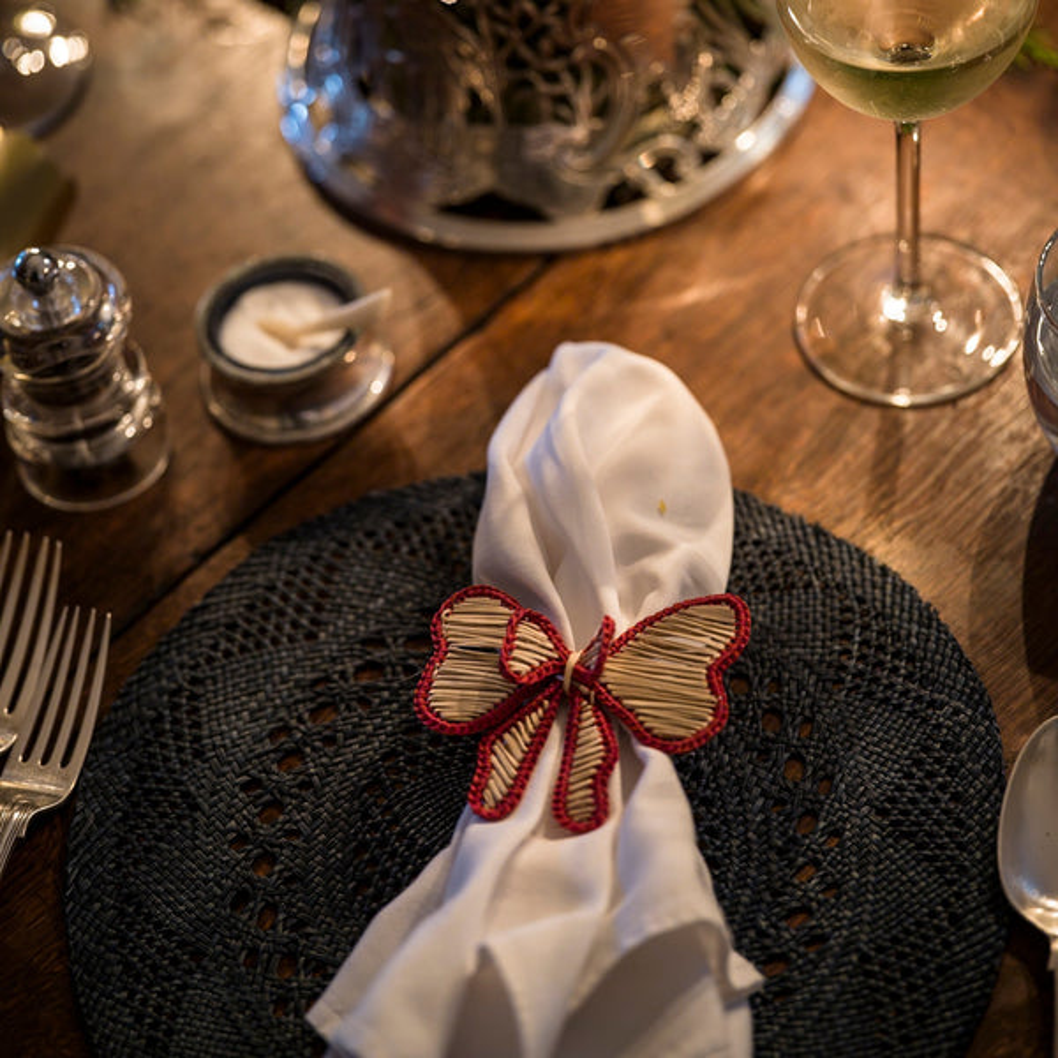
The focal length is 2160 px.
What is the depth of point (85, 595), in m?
0.836
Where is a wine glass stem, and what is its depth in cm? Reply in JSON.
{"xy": [907, 205], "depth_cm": 84.2}
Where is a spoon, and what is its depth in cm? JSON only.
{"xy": [327, 318], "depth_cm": 85.5}
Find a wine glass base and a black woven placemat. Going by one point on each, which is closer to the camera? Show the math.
Wine glass base: at (910, 325), depth ≈ 85.8 cm
Black woven placemat: at (369, 794), depth ≈ 75.1 cm
Compare the depths: 75.1 < 85.8
Closer to the camera: black woven placemat
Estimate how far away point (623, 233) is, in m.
0.906
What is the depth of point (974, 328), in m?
0.850
